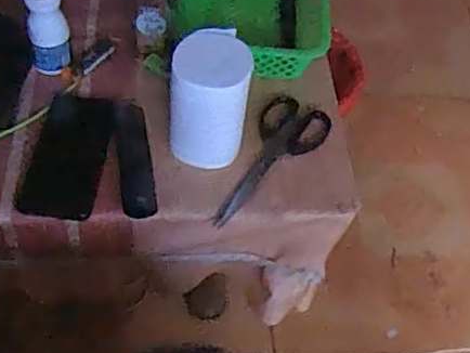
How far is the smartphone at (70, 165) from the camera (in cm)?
66.9
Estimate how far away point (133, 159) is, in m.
0.650
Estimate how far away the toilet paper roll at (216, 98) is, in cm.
65.0
